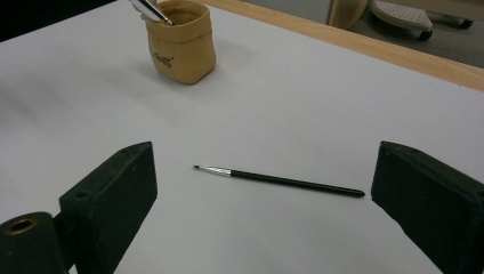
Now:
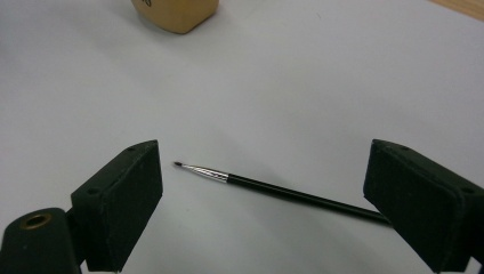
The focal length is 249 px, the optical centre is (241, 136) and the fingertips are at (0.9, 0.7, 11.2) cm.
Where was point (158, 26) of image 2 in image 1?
[173, 80]
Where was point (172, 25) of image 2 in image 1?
[184, 79]
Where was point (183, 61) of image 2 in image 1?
[193, 102]
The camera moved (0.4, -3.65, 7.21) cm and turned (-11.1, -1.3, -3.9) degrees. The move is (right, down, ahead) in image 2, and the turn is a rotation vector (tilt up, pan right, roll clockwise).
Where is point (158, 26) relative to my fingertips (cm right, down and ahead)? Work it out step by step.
In image 1: (173, 80)
Lens distortion: small
Without the rotation = (173, 80) rotated by (11.1, 1.3, 3.9) degrees = (181, 22)
Disparity in x = 181 - 158 = 23 px
Pixels from centre = 181 - 241 = -60 px
Depth = (focal length × move right - pixels from centre × move ahead) / disparity = (249 × 0.4 - (-60) × 7.21) / 23 = (99.6 - (-432.6)) / 23 = 532.2 / 23 = 23.1 cm
Right of the camera = (x - centre x) × depth / focal length = (158 - 241) × 23.1 / 249 = -7.7 cm
Down from the camera = (y - centre y) × depth / focal length = (26 - 136) × 23.1 / 249 = -10.2 cm
From the fingertips = (right, down, depth) - fingertips = (-7.7, -10.2, 23.1) - (0.9, 0.7, 11.2) = (-8.6, -10.9, 11.9) cm
Between the fingers? no
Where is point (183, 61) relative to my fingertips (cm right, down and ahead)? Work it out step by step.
In image 1: (193, 102)
Lens distortion: small
Without the rotation = (193, 102) rotated by (11.1, 1.3, 3.9) degrees = (201, 48)
Disparity in x = 201 - 183 = 18 px
Pixels from centre = 201 - 241 = -40 px
Depth = (focal length × move right - pixels from centre × move ahead) / disparity = (249 × 0.4 - (-40) × 7.21) / 18 = (99.6 - (-288.4)) / 18 = 388 / 18 = 21.6 cm
Right of the camera = (x - centre x) × depth / focal length = (183 - 241) × 21.6 / 249 = -5.0 cm
Down from the camera = (y - centre y) × depth / focal length = (61 - 136) × 21.6 / 249 = -6.5 cm
From the fingertips = (right, down, depth) - fingertips = (-5.0, -6.5, 21.6) - (0.9, 0.7, 11.2) = (-5.9, -7.2, 10.4) cm
Between the fingers? no
